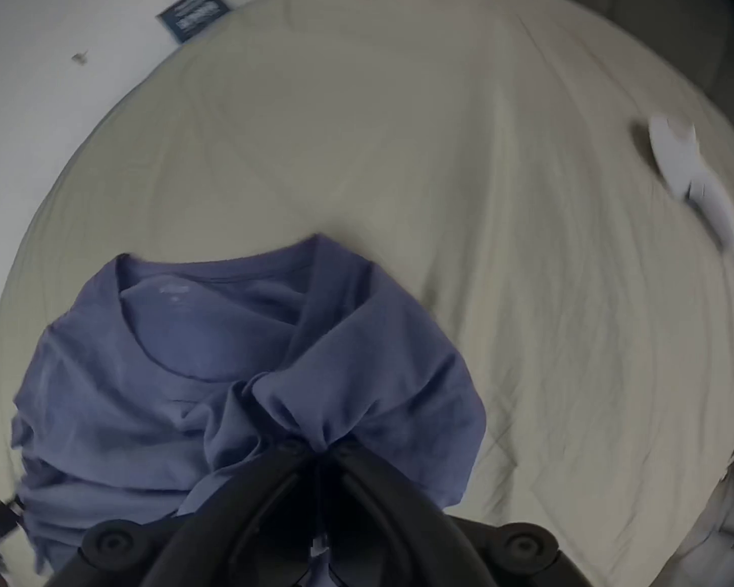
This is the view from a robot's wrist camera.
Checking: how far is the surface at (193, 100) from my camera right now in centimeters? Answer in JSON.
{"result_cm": 25.9}
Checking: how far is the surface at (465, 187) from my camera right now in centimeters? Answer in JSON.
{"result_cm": 15.9}
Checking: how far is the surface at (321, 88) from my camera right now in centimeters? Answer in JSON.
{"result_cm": 20.6}
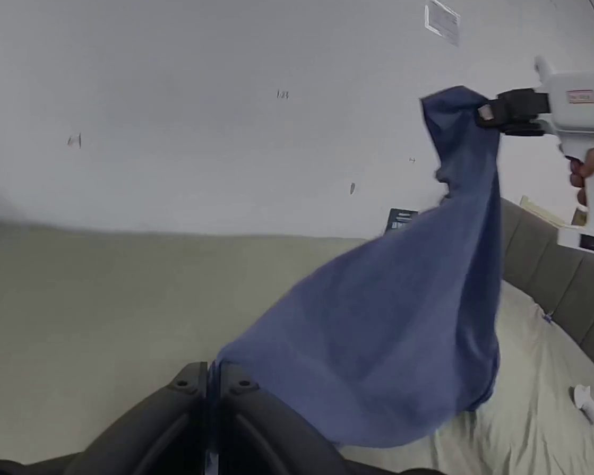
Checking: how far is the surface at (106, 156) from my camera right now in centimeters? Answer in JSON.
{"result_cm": 76.0}
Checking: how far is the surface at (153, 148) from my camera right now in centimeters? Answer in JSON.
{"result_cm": 80.9}
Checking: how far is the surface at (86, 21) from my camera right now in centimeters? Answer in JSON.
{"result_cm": 56.9}
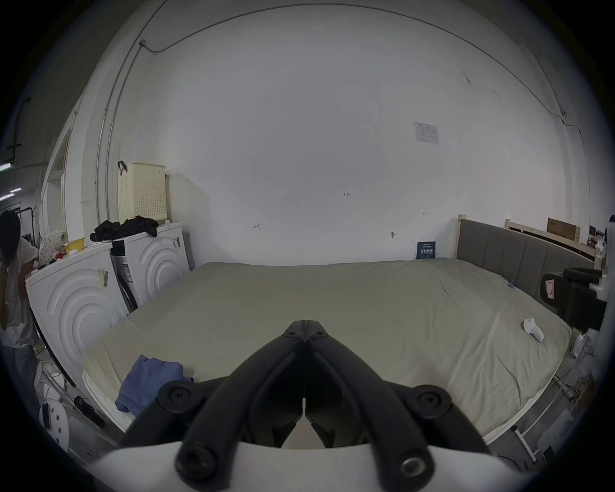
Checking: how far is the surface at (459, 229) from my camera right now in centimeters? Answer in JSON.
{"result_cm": 108.3}
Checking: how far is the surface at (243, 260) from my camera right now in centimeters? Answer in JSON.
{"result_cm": 132.8}
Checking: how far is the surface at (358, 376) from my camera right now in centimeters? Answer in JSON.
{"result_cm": 5.5}
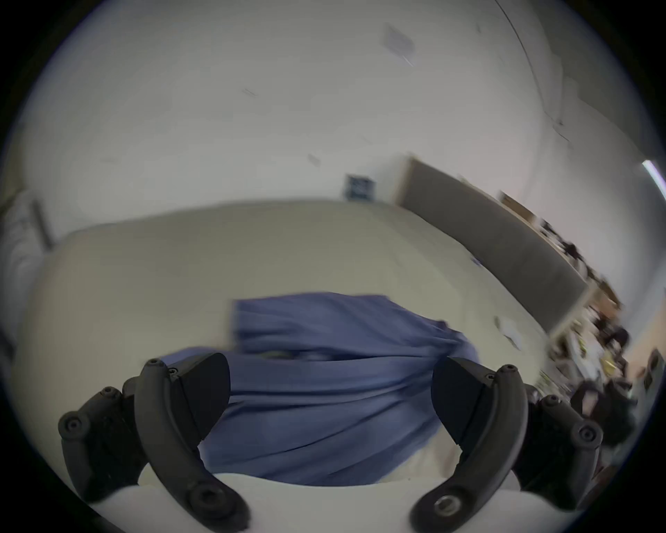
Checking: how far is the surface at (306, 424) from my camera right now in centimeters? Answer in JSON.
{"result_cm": 24.2}
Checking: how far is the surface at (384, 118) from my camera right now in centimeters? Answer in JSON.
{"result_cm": 82.2}
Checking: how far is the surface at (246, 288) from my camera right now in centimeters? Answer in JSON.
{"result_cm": 42.7}
